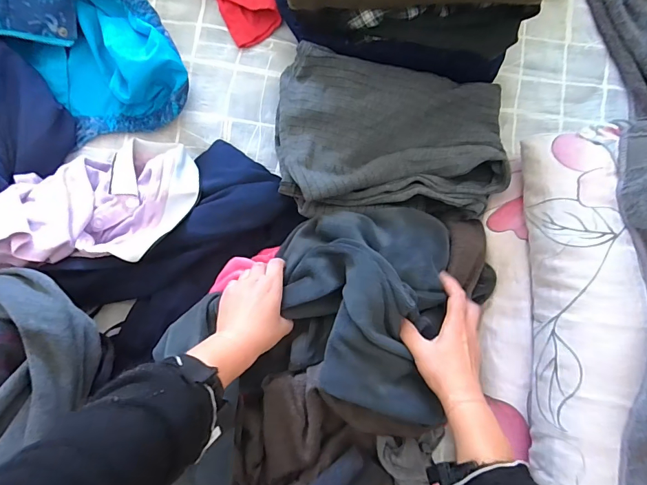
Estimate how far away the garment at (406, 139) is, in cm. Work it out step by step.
Opposite edges: (275, 128), (499, 128)
True size ≈ 31.4 cm
Size in the image = 499 − 275 = 224 px
Focal length ≈ 390 px
Depth = focal length × true size ÷ size in the image = 390 × 31.4 ÷ 224 = 54.7 cm
